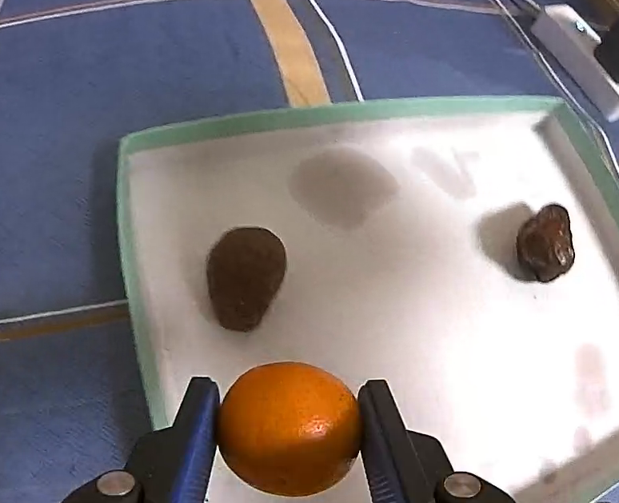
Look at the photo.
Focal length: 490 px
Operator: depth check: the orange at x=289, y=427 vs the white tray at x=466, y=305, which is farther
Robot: white tray
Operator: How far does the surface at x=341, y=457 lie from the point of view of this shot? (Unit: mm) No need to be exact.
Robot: 103
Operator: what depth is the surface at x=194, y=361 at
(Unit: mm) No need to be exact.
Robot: 206
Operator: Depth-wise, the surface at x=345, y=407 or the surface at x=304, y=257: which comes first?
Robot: surface at x=345, y=407
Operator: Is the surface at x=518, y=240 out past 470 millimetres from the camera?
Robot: No
